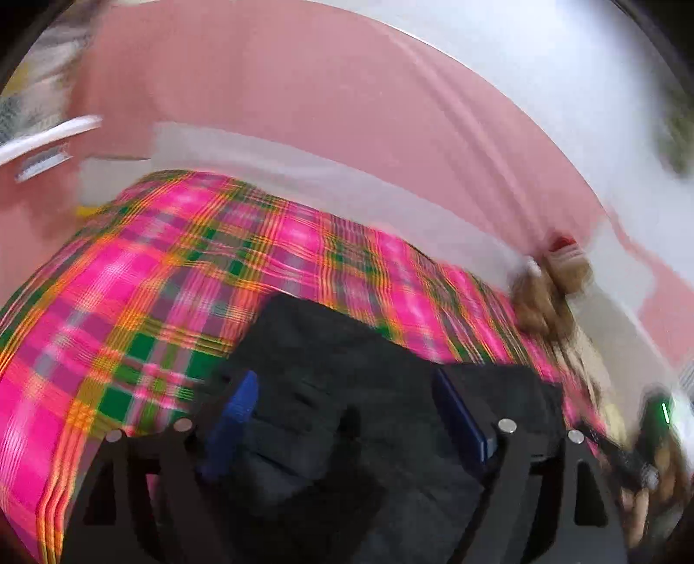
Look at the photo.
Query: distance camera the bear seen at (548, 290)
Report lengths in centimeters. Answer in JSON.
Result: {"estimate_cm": 78.3}
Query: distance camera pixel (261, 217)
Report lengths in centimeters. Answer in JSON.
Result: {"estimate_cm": 56.0}
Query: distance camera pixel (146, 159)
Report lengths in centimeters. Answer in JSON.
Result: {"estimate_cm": 58.1}
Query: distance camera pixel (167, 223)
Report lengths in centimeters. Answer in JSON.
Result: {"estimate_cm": 40.2}
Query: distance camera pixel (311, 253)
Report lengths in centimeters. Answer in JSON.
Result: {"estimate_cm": 54.8}
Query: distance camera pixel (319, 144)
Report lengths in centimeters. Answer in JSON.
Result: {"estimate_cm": 64.3}
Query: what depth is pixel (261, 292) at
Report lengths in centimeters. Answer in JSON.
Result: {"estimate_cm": 40.3}
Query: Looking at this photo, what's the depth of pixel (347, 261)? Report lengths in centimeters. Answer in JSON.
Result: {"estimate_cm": 58.7}
